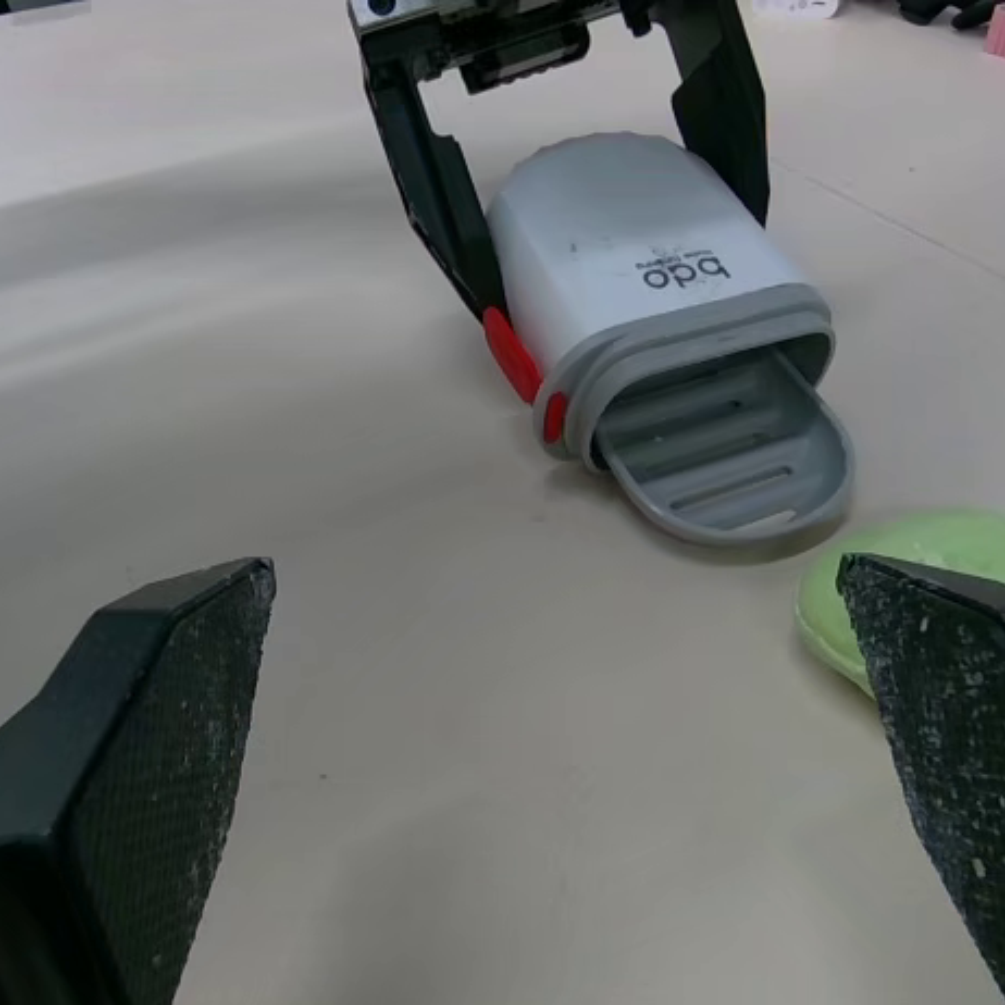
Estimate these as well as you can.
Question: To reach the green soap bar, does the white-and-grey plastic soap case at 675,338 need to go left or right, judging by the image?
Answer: right

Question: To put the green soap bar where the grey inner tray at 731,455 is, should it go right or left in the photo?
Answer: left

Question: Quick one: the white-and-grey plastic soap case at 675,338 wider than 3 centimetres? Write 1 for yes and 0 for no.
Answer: 1

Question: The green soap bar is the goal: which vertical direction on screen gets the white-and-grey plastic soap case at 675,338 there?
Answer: down

